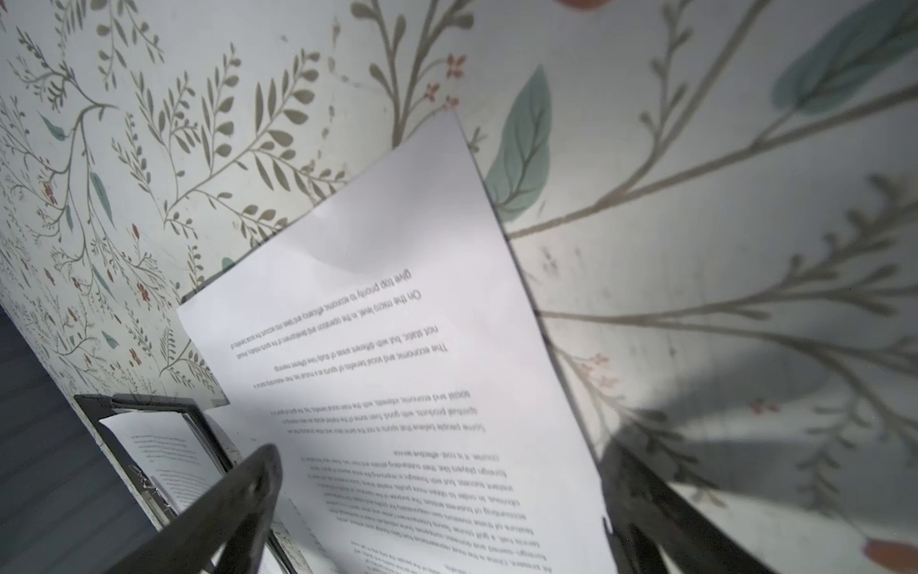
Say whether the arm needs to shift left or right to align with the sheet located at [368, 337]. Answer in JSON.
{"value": "left"}
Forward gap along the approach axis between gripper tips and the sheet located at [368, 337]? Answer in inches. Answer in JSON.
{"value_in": 1.6}
